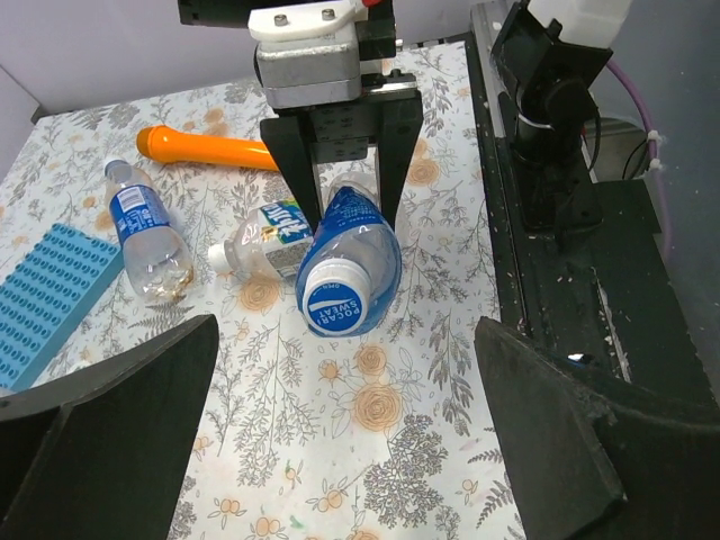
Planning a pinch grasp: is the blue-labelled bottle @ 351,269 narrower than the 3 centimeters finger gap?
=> nope
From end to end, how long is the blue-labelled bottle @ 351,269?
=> Probably 7.0 centimeters.
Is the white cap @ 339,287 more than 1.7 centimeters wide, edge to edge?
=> yep
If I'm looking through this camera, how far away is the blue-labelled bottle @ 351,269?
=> Somewhere near 20.0 centimeters.
